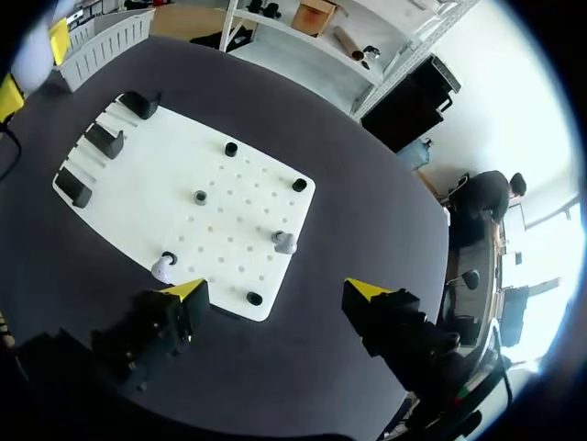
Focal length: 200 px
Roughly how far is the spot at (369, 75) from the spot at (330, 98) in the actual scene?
about 43.8 centimeters
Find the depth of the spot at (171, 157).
about 16.8 centimeters
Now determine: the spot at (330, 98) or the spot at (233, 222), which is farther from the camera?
the spot at (330, 98)
